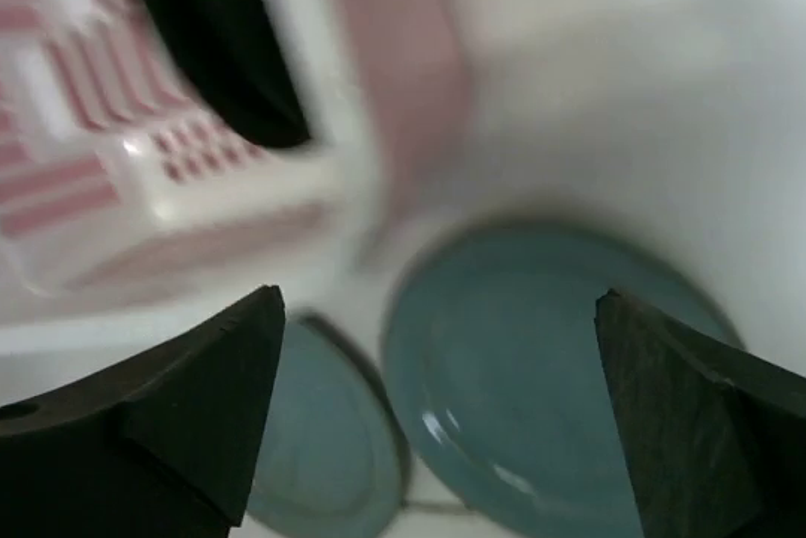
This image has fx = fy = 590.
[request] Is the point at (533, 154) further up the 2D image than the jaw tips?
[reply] yes
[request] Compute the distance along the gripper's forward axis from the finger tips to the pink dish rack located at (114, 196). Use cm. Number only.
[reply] 19.1
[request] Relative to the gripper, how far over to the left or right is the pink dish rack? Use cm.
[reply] left by 22.6
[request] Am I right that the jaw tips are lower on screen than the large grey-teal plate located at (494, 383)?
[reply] no
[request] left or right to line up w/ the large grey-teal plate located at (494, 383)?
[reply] right
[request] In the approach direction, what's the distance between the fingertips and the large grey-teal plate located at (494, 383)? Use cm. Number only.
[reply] 7.3
